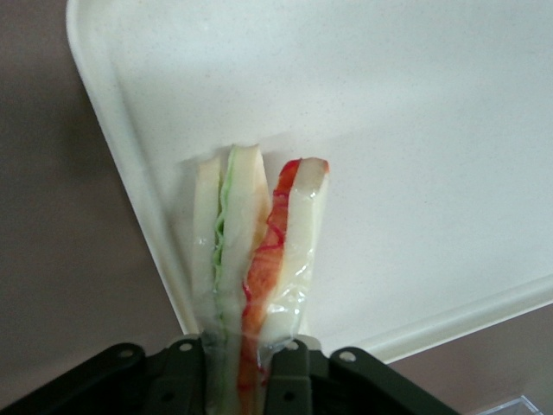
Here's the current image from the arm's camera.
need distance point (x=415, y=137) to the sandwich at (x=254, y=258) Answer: approx. 12.6 cm
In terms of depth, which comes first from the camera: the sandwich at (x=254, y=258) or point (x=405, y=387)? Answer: point (x=405, y=387)
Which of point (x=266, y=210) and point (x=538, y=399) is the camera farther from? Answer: point (x=538, y=399)
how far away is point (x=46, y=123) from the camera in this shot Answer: approx. 14.2 cm
